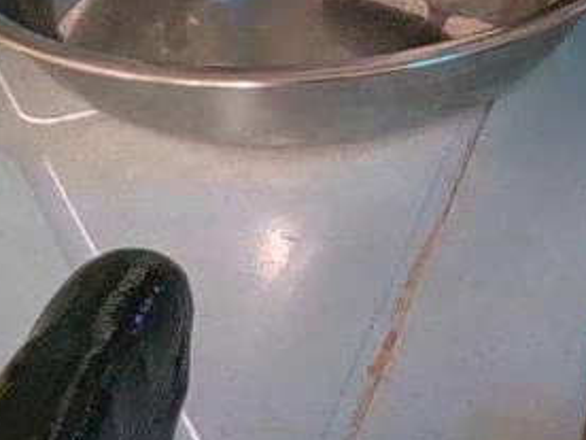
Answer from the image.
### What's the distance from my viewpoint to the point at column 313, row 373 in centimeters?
14.6

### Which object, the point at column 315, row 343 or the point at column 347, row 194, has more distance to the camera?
point at column 347, row 194

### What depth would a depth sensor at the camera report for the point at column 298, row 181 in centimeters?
18.6

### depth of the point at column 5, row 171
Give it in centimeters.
20.0

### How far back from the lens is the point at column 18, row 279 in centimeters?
17.3

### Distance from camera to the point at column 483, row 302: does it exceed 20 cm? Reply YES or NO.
NO.

